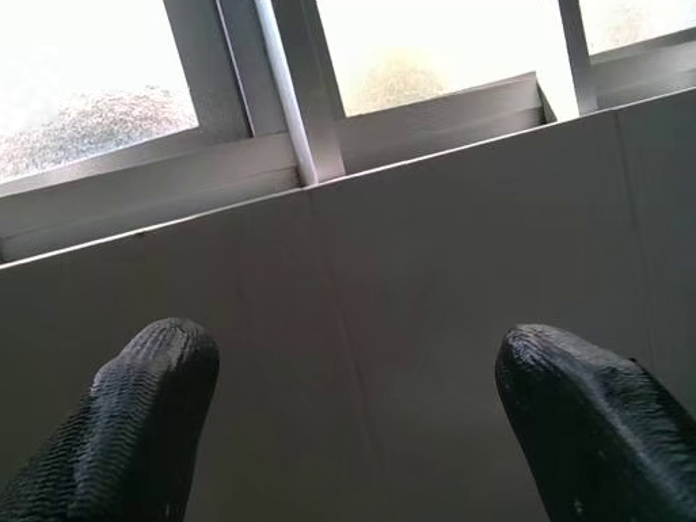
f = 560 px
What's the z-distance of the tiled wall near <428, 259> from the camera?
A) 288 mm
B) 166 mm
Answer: A
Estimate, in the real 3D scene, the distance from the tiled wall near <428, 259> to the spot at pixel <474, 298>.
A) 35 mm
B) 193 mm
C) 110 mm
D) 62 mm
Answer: A
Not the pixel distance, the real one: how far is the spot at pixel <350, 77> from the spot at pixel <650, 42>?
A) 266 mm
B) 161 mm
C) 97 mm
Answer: A
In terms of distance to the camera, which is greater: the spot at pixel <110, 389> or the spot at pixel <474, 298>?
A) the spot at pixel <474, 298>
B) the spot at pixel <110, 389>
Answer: A
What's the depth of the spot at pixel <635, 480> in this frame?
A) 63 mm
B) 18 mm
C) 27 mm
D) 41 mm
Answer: A
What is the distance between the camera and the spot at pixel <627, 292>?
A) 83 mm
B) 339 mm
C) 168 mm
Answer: B
